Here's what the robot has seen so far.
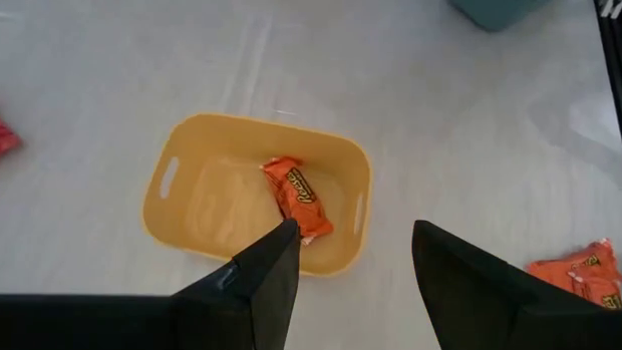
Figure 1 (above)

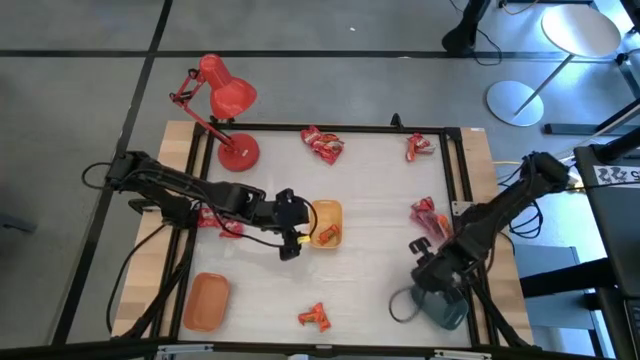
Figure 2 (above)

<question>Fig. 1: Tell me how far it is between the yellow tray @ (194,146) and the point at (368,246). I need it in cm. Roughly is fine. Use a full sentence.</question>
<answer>The point at (368,246) lies at a distance from the yellow tray @ (194,146) of about 17 centimeters.</answer>
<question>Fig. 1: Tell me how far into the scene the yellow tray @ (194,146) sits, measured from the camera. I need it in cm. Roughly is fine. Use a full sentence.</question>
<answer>The distance from the camera to the yellow tray @ (194,146) is 27 centimeters.</answer>
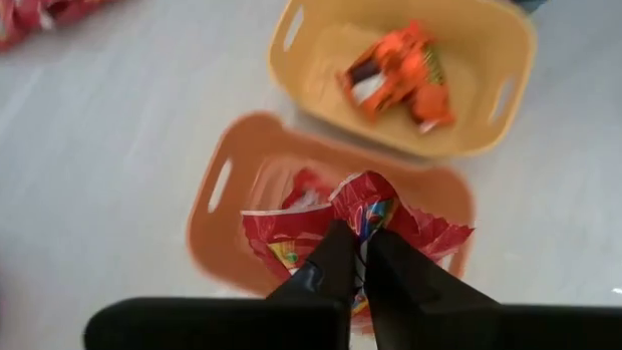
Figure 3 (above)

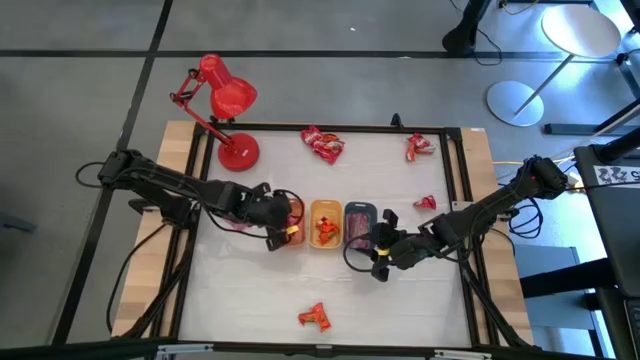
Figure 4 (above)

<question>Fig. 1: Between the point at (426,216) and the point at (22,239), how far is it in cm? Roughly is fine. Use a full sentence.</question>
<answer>The straight-line distance between the point at (22,239) and the point at (426,216) is 34 centimeters.</answer>
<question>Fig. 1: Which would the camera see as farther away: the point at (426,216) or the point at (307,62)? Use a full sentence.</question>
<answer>From the camera's viewpoint, the farther of the point at (426,216) and the point at (307,62) is the point at (307,62).</answer>
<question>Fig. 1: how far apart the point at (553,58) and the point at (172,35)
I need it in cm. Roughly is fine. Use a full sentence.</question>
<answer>The segment joining the point at (553,58) and the point at (172,35) has a length of 43 centimeters.</answer>
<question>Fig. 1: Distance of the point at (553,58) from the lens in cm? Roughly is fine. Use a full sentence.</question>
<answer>The scene depth at the point at (553,58) is 37 centimeters.</answer>
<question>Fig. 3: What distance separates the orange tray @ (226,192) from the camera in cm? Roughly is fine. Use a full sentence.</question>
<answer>As far as I can tell, the orange tray @ (226,192) is 22 centimeters from the camera.</answer>
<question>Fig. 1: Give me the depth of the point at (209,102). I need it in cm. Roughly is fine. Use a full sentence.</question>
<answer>The point at (209,102) sits 33 centimeters from the camera.</answer>
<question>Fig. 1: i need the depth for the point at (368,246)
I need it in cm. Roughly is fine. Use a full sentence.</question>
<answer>The point at (368,246) sits 28 centimeters from the camera.</answer>
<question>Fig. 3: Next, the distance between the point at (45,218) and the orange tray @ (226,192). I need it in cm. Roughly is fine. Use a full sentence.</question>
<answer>The point at (45,218) and the orange tray @ (226,192) are 16 centimeters apart.</answer>
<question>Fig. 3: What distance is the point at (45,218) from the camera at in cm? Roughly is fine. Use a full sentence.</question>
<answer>Measured from the camera, the point at (45,218) is 26 centimeters away.</answer>
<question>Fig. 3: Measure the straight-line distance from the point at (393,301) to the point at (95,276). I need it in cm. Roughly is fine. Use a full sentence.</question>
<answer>The 3D distance between the point at (393,301) and the point at (95,276) comes to 26 centimeters.</answer>
